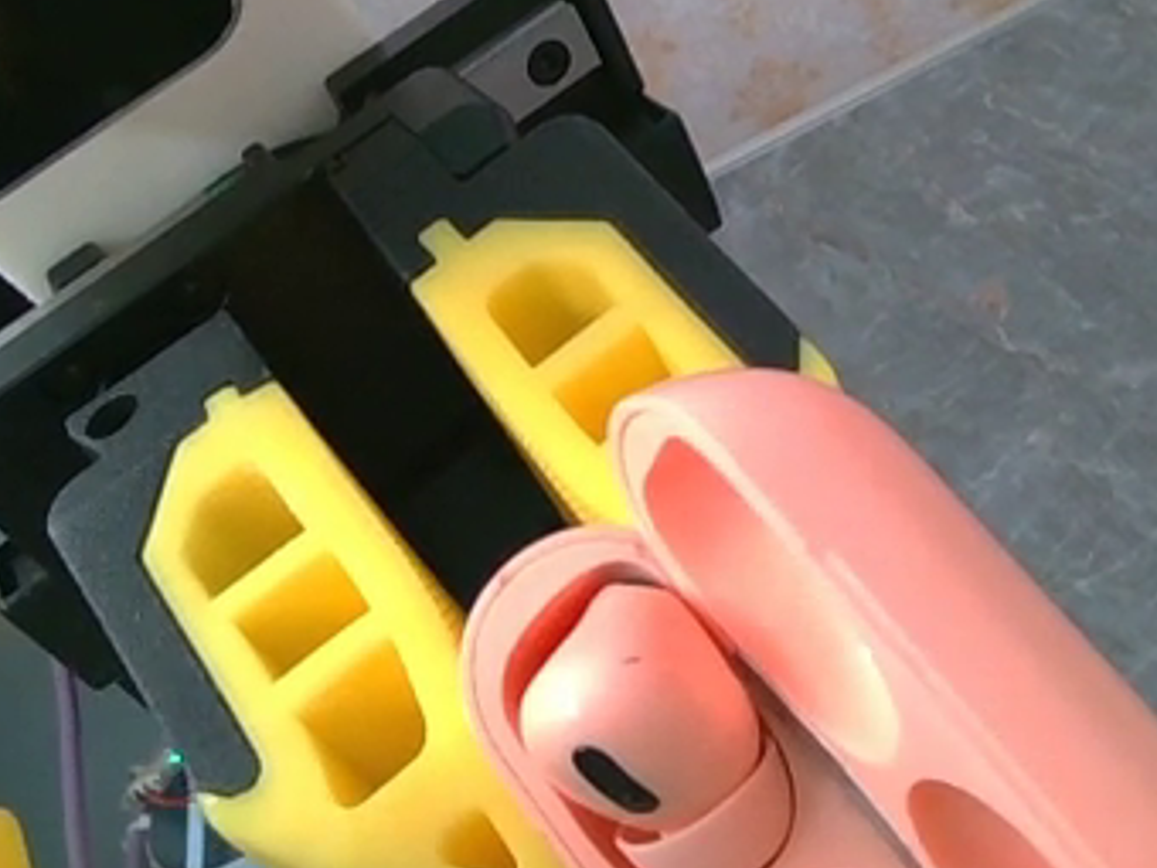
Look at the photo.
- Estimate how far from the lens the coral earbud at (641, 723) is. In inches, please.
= 3.5
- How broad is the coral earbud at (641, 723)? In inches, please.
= 0.6
